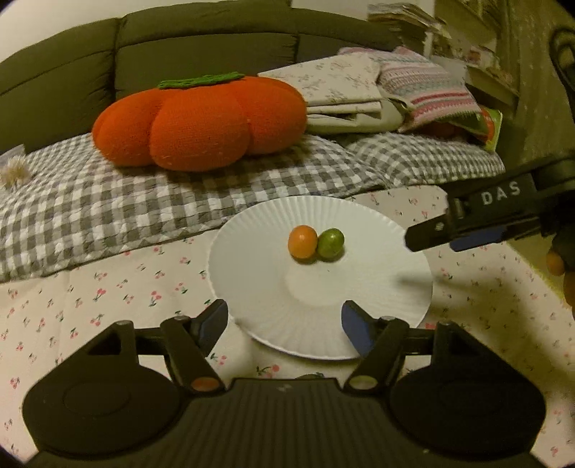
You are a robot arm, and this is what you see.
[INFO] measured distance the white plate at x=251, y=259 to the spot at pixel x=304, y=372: 0.121 m
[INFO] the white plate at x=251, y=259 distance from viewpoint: 0.265 m
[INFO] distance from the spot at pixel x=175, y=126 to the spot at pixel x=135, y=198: 0.103 m
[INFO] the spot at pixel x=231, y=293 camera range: 0.217 m
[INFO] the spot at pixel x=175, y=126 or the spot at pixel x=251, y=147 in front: the spot at pixel x=175, y=126
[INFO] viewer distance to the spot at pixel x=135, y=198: 0.299 m
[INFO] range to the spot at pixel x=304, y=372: 0.196 m
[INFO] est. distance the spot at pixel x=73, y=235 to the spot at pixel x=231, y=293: 0.229 m
